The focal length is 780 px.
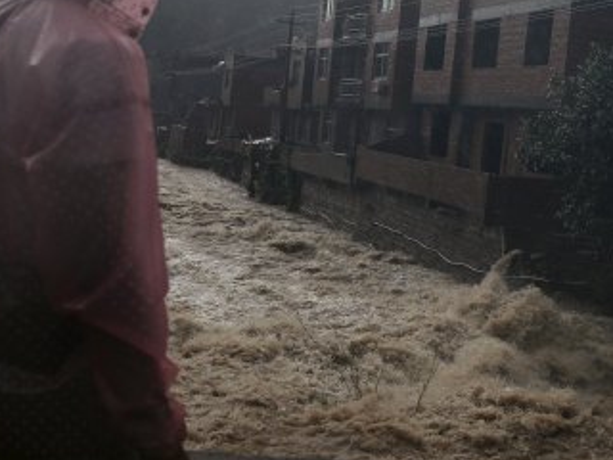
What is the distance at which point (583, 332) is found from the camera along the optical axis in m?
13.0

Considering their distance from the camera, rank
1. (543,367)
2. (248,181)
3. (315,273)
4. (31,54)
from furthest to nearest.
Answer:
1. (248,181)
2. (315,273)
3. (543,367)
4. (31,54)

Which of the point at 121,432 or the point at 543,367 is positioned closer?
the point at 121,432

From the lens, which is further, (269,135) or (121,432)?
(269,135)

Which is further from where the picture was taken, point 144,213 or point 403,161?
point 403,161

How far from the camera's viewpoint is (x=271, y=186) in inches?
1140

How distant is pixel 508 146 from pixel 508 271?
819cm

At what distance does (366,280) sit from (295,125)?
82.8 feet

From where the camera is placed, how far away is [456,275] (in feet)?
55.3

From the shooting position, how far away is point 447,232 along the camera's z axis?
1737 cm

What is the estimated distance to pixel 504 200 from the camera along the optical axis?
15.3 metres

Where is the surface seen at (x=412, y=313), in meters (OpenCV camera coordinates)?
(1.95, 1.51, 14.43)

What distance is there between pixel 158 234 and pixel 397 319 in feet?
42.8

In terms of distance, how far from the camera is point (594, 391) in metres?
11.0

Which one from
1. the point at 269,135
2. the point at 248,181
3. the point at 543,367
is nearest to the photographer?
the point at 543,367

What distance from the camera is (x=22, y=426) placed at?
4.68ft

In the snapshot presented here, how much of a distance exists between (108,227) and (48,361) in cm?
29

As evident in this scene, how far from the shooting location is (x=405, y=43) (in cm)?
2959

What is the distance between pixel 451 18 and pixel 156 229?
999 inches

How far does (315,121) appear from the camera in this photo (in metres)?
39.2

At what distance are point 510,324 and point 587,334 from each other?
1.25 meters

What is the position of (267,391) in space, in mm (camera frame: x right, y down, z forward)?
(-497, 2047, 10096)

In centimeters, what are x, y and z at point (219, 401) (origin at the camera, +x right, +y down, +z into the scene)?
(-106, 208, 968)
